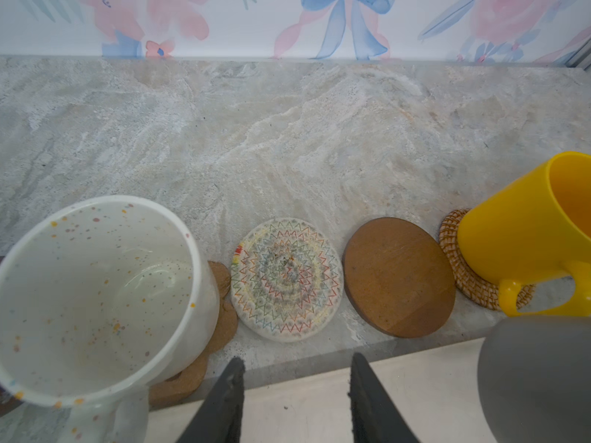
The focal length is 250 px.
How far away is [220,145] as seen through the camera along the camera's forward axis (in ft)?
0.934

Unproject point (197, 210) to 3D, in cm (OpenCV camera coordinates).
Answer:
(-9.8, -1.0, 24.8)

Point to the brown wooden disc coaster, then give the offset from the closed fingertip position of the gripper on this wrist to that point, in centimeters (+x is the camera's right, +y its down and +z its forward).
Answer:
[399,278], offset (9.9, -0.3, 14.1)

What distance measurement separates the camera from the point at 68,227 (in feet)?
0.428

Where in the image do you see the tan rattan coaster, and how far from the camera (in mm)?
(450, 237), 266 mm

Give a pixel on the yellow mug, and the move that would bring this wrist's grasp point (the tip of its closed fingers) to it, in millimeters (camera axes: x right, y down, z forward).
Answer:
[558, 226], offset (183, -50, 80)

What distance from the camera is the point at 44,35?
0.314 metres

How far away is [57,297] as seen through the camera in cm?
13.8

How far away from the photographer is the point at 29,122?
0.864 ft

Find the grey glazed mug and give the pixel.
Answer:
(566, 379)

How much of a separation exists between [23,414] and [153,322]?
0.098 m

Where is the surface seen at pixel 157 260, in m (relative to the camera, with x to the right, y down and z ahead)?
(-0.114, 0.030, 0.204)

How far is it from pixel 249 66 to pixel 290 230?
24.1 cm

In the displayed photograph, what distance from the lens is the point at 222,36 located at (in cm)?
35.4

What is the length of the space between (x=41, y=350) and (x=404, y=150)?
0.361m

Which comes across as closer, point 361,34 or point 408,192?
point 408,192

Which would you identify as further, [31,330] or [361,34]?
[361,34]

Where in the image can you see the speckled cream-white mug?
(98, 299)

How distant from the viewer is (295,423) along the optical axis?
182 mm

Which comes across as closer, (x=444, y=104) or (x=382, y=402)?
(x=382, y=402)

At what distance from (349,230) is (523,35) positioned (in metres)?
0.502

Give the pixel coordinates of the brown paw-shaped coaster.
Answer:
[224, 318]

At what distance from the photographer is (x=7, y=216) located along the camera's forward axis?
0.220m
